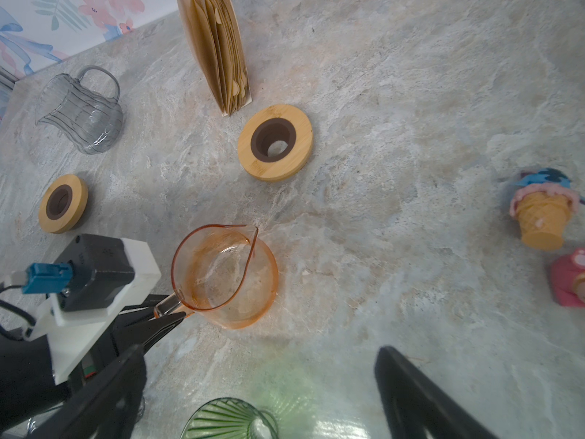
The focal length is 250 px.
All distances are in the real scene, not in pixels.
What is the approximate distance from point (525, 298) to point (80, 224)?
0.591m

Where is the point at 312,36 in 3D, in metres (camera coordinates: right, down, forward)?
(0.028, -0.263, 0.381)

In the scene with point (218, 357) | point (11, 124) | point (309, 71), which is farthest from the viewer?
point (11, 124)

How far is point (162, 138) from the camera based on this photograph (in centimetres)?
39.4

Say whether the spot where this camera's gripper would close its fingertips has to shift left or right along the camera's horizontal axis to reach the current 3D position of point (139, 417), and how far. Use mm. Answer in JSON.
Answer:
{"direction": "left", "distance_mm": 36}

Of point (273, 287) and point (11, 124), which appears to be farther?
point (11, 124)

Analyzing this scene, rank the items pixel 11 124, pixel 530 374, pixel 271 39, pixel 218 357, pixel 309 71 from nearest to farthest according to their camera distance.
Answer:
pixel 530 374 → pixel 218 357 → pixel 309 71 → pixel 271 39 → pixel 11 124

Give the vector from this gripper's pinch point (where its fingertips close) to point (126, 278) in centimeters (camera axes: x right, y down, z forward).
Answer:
(-8.2, -1.9, 3.6)

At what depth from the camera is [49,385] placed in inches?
5.57

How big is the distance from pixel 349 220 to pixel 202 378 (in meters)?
0.241

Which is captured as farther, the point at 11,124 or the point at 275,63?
the point at 11,124

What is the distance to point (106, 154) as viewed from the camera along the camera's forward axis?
0.415 metres

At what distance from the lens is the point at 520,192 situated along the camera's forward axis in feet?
0.801

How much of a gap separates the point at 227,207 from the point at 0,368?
0.799 ft

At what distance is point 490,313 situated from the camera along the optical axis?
0.244 meters

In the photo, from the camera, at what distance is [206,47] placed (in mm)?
321

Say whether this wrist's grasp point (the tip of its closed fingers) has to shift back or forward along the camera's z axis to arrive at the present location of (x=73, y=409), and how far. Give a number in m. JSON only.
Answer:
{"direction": "back", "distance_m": 0.041}

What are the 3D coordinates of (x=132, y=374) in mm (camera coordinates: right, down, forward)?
(-50, 45, 70)

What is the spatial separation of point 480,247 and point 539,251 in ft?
0.139

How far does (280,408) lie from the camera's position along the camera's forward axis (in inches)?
9.97

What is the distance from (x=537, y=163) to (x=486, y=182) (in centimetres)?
4.5

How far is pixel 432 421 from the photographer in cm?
7.2

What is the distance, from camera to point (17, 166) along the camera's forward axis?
0.475m

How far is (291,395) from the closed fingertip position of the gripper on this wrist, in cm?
20.0

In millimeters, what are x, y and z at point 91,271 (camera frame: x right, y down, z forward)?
(-103, 25, 113)

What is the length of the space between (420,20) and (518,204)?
0.254 metres

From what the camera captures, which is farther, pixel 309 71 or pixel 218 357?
pixel 309 71
